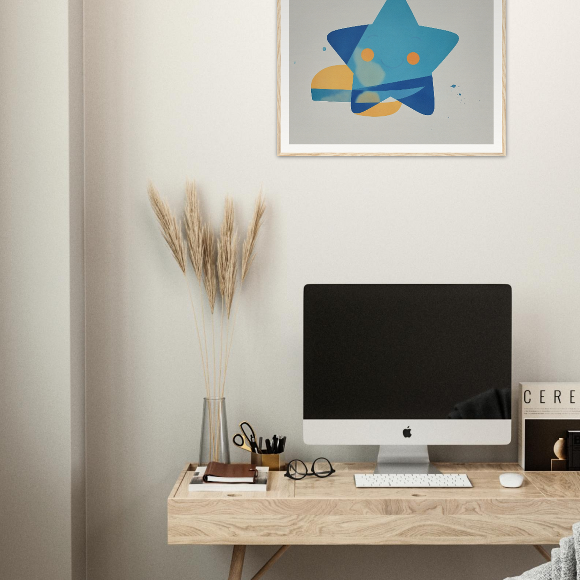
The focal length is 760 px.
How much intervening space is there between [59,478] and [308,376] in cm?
71

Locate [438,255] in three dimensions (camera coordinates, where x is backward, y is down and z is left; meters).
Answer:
(-2.15, -0.10, -0.42)

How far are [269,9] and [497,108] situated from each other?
2.30 ft

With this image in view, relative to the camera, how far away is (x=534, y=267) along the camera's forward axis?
215 centimetres

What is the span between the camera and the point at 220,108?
2.15 m

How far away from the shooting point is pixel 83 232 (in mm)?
2167

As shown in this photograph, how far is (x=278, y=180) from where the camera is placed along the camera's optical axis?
85.0 inches

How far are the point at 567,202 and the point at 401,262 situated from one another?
1.63 ft

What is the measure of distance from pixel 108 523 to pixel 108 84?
125 cm

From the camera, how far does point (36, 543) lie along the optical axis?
2.02 metres

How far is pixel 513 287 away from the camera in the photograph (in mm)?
2160

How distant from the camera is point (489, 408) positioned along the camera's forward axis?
198 centimetres

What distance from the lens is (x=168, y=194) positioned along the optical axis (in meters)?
2.17

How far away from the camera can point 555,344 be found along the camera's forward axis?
85.1 inches

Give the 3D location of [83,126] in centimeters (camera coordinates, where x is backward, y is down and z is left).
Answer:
(-217, -46, 58)

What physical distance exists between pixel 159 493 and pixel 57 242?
2.52 feet

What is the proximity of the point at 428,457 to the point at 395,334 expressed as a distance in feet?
1.22

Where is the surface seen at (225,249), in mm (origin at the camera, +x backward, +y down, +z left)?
(-2084, -110, 176)
